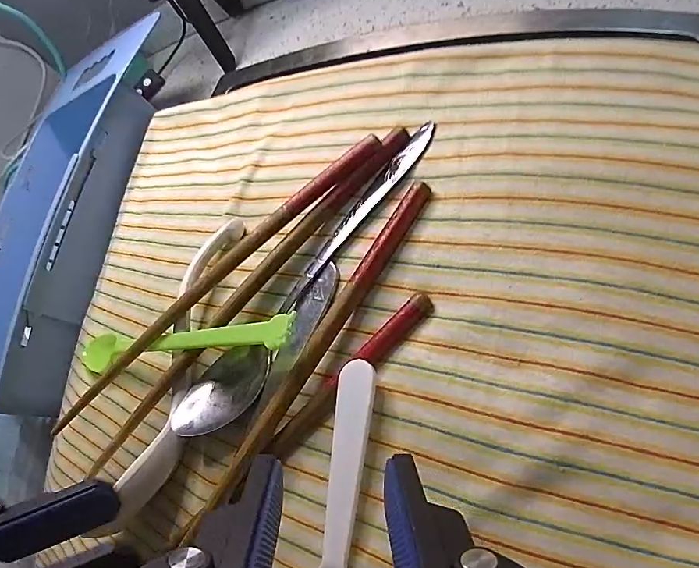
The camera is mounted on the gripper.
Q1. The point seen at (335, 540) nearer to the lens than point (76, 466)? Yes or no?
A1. Yes

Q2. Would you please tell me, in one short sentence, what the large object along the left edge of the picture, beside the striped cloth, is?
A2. It is a blue box.

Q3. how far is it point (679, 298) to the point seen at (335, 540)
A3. 13.4 cm

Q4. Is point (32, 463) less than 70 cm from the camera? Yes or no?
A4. Yes

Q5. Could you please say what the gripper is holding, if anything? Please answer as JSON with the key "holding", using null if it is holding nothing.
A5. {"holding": null}

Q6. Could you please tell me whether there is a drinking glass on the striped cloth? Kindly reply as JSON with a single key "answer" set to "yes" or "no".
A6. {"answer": "no"}

